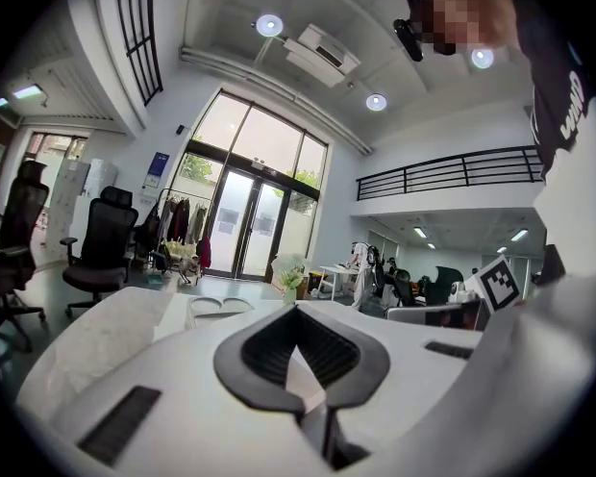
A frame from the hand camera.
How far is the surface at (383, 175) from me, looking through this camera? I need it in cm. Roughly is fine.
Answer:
Roughly 400 cm from the viewpoint.
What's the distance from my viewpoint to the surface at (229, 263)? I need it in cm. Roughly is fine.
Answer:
About 313 cm from the camera.
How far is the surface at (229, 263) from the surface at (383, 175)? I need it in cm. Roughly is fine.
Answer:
That's roughly 507 cm.
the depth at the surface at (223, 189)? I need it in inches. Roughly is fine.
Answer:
114 in or so.
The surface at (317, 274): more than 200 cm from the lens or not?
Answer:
yep
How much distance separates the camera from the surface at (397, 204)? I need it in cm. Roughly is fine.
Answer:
Roughly 346 cm from the viewpoint.
